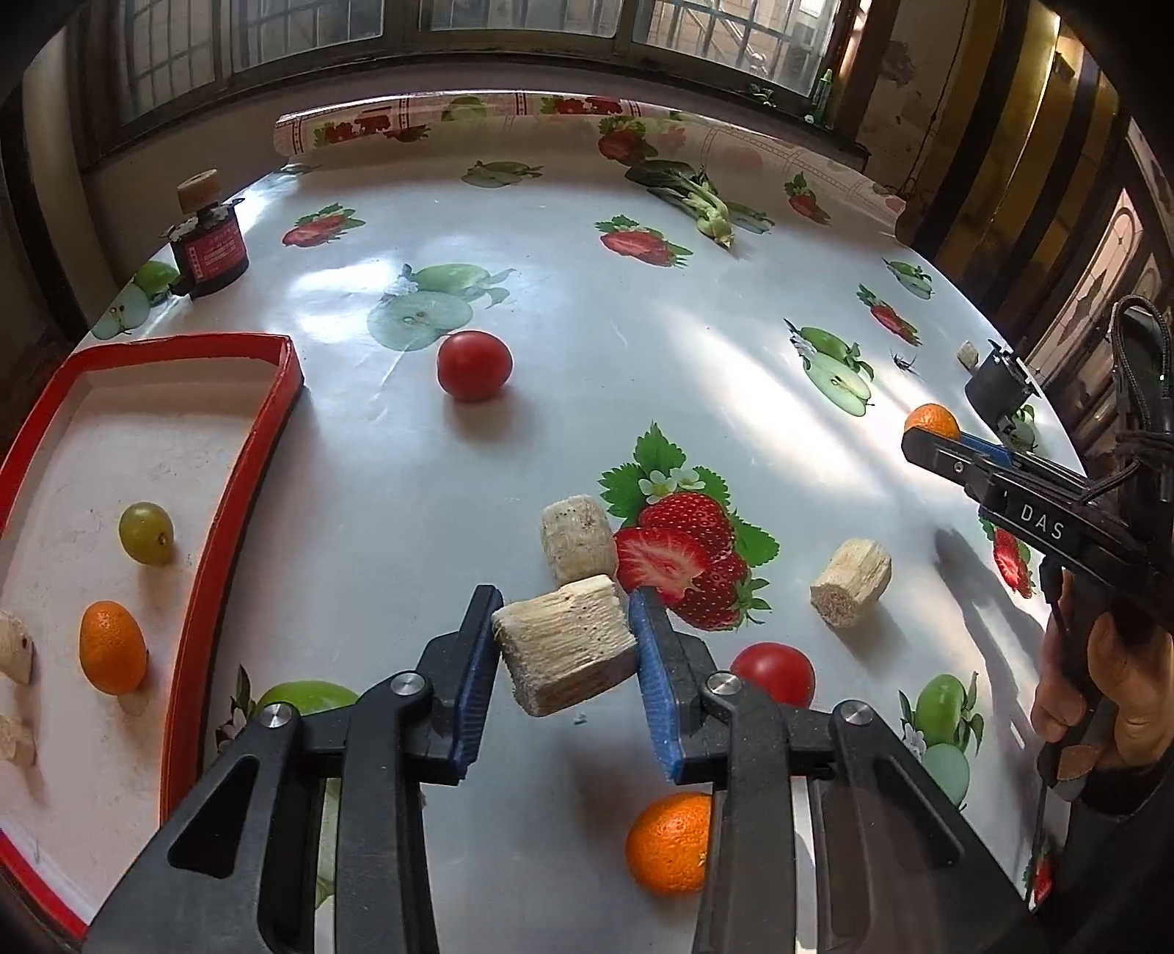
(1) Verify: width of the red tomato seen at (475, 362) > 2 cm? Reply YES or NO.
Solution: YES
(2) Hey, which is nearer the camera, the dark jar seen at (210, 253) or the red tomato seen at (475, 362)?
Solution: the red tomato
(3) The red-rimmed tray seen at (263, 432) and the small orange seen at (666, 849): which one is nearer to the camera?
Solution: the small orange
